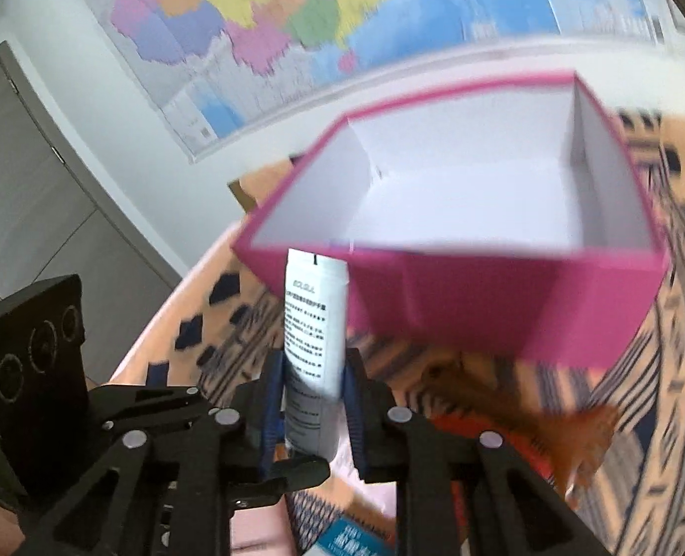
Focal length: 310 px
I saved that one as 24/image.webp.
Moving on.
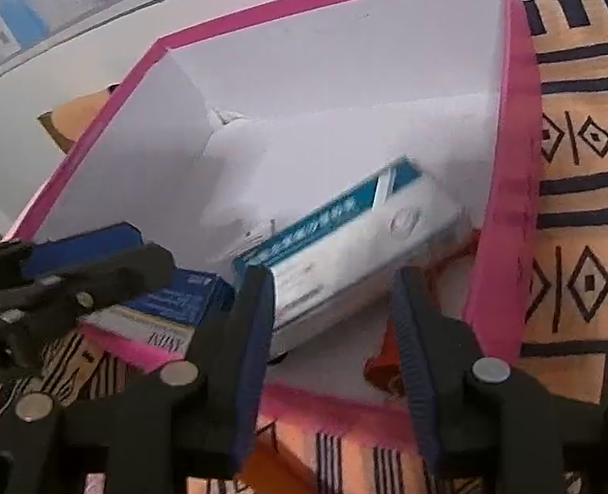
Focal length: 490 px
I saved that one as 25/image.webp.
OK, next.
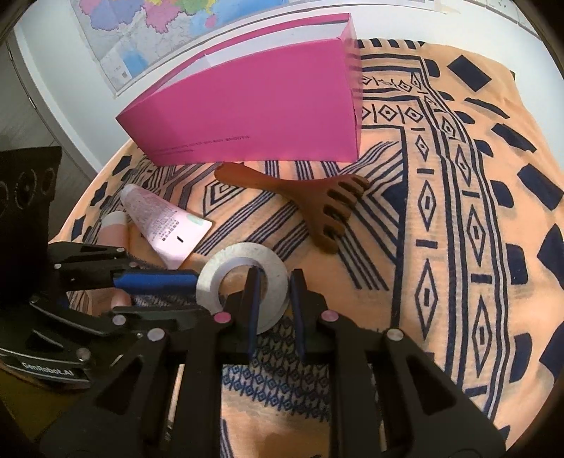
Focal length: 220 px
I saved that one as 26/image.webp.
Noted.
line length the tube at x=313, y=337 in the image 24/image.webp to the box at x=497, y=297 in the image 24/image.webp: 9.3 cm
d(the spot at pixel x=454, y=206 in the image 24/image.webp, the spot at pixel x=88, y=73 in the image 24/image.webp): 105.4 cm
